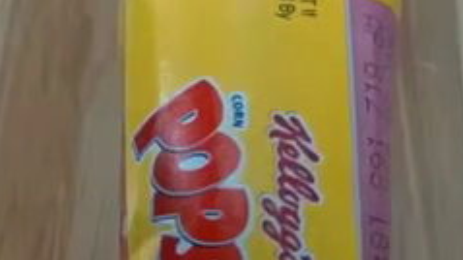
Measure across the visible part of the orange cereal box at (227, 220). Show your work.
True size ≈ 3.1 cm
Endpoints: (124, 220), (390, 222)
Size in pixels = √((390 - 124)² + (222 - 220)²) = 266 px
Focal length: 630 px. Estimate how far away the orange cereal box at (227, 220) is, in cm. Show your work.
Distance from the camera = focal length × true size / size in pixels = 630 × 3.1 / 266 = 7.3 cm
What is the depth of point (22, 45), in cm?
23.4
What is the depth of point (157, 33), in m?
0.078
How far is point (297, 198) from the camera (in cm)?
7.0
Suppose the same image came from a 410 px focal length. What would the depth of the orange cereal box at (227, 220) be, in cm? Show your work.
Distance from the camera = focal length × true size / size in pixels = 410 × 3.1 / 266 = 4.8 cm
